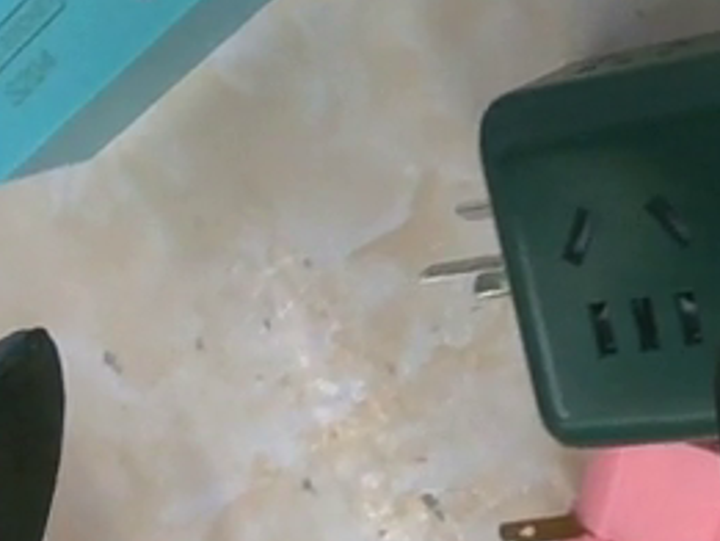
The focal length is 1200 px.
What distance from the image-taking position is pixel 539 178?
0.185 metres

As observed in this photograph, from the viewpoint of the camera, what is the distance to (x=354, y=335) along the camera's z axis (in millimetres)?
261

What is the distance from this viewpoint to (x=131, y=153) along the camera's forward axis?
272 mm

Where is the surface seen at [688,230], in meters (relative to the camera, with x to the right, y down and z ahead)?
(0.050, -0.006, 0.177)

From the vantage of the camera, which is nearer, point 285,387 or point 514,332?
point 514,332

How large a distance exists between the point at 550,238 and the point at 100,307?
137 millimetres

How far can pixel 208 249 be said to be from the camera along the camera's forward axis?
270 millimetres

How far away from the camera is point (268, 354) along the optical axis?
27.1 cm

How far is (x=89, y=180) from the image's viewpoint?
0.915 feet

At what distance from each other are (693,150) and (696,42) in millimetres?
32

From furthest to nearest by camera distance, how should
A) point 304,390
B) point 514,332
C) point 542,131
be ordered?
point 304,390, point 514,332, point 542,131

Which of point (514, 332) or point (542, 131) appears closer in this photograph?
point (542, 131)

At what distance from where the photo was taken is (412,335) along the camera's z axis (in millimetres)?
255

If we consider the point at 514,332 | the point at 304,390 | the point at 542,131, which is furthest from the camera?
the point at 304,390

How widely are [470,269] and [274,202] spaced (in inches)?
1.81

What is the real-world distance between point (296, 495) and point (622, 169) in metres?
0.131

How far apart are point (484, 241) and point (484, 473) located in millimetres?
51

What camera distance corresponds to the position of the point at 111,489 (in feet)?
0.989

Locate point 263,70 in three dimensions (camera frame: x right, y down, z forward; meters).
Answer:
(-0.020, -0.043, 0.252)

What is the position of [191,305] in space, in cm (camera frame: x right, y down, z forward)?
(-3.8, 0.7, 27.6)

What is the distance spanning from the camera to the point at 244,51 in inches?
9.96

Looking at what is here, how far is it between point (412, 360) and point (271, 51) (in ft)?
0.236
